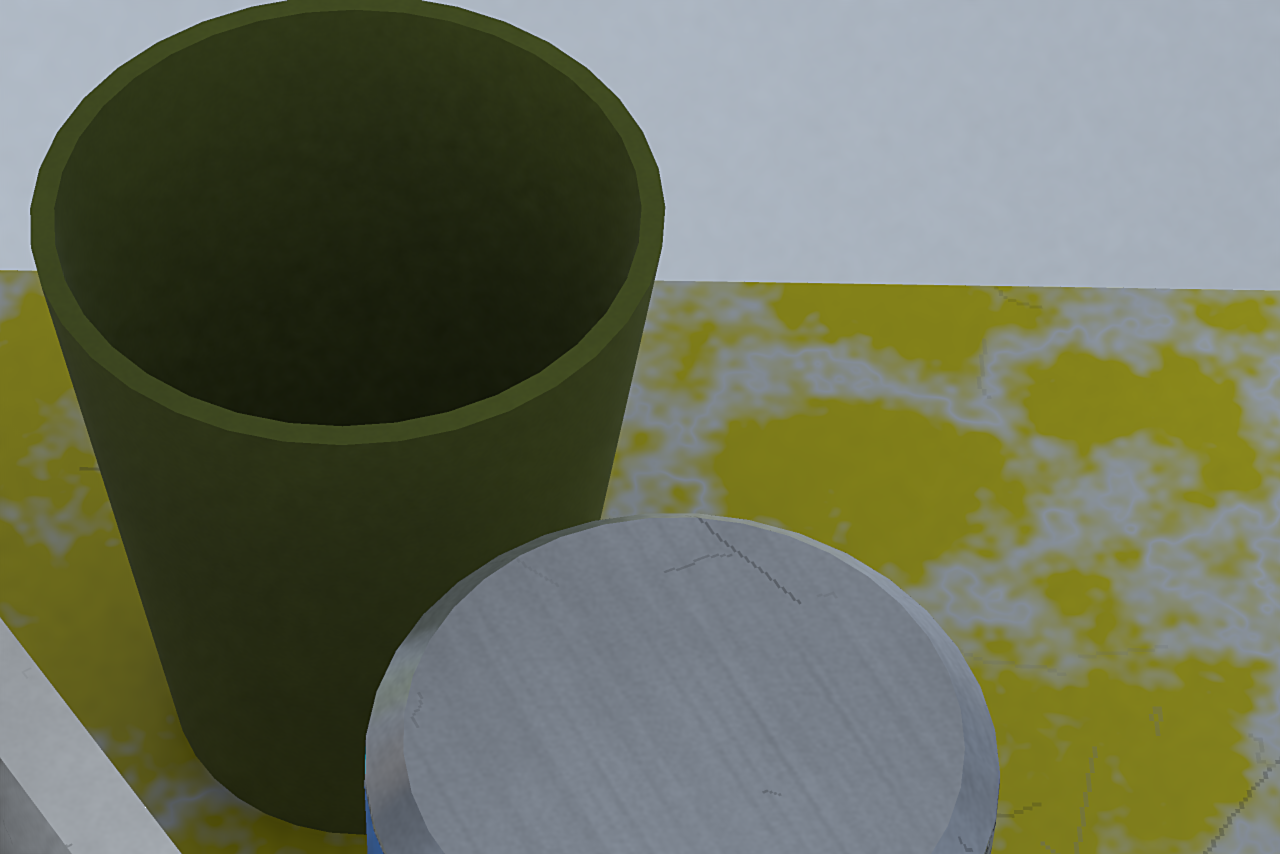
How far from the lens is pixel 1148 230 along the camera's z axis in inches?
58.34

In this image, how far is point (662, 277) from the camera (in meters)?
1.458

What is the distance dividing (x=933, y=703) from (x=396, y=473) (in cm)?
9.0

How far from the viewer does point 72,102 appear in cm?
151.3

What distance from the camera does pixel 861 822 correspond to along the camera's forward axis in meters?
0.387

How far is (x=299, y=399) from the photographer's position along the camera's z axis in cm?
54.7

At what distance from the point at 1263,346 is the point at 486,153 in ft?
0.486

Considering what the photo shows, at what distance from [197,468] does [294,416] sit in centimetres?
8.3

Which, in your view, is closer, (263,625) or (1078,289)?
(263,625)

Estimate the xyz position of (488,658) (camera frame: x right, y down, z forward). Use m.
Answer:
(-0.016, 0.024, 0.400)

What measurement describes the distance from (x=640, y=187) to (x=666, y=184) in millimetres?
1009

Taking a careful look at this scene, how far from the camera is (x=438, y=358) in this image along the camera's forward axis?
54.2 centimetres

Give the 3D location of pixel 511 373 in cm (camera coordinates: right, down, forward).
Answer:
(-1.8, -0.7, 53.6)

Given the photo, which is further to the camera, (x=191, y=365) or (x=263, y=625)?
(x=191, y=365)

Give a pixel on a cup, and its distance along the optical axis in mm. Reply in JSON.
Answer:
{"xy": [339, 297], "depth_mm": 536}

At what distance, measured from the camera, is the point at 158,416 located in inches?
18.12

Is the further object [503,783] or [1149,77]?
[1149,77]

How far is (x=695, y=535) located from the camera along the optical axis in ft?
1.351
